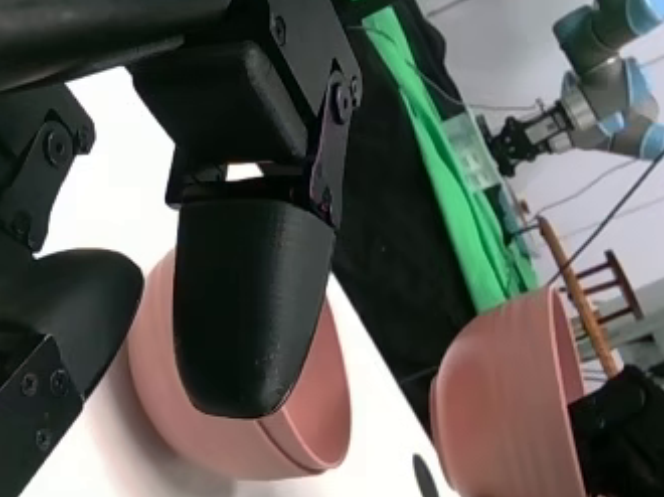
The point at (534, 123) is further than the green backdrop cloth located at (429, 121) by how much in cm? Spell it out.
thirty-six centimetres
The point at (638, 51) is further than the point at (564, 29) by how much in cm? Spell it out.
eighty-two centimetres
The point at (520, 284) is further than the point at (292, 447) by how much in cm? Spell it out.
one hundred thirteen centimetres
Tell me how far into the scene the point at (546, 55) sits, measured from the camera. Answer in cm. Spell it out.
two hundred twenty-one centimetres
If I'm looking through this camera, how far away is the point at (439, 194) in cm? Spell it out.
one hundred four centimetres
The point at (439, 194) and the green backdrop cloth located at (429, 121): distance in cm? Spell it out.
thirteen centimetres
distance from the point at (534, 123) to the point at (564, 29) in cm? Spell it out.
seventeen centimetres
